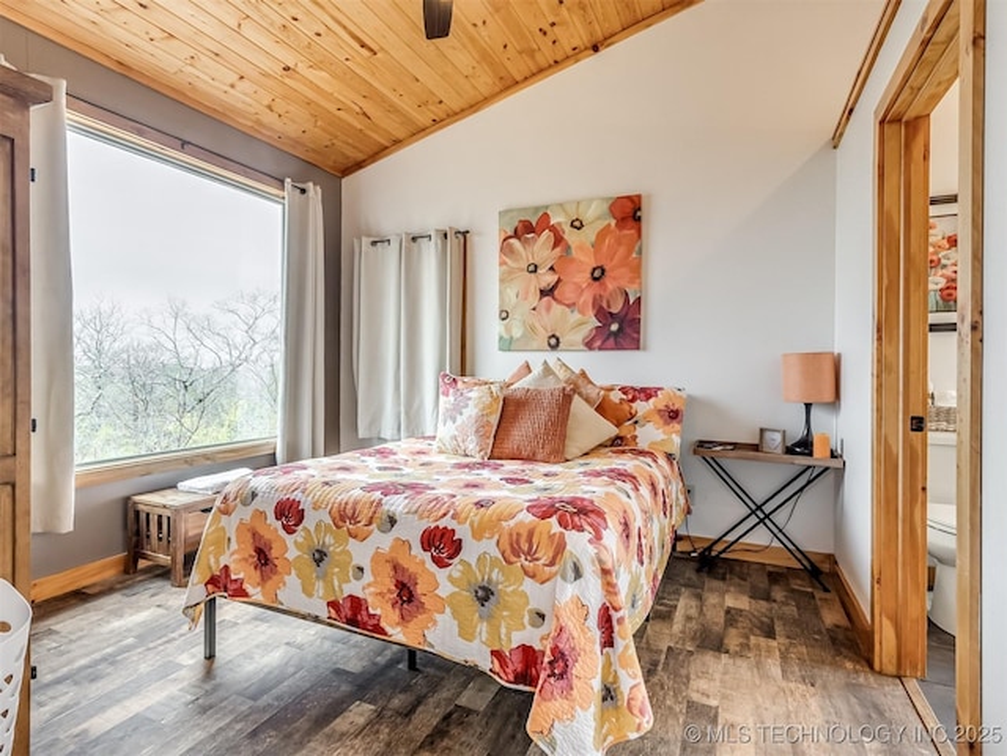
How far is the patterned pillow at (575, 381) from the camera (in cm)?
310.6
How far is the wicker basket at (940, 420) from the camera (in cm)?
263.3
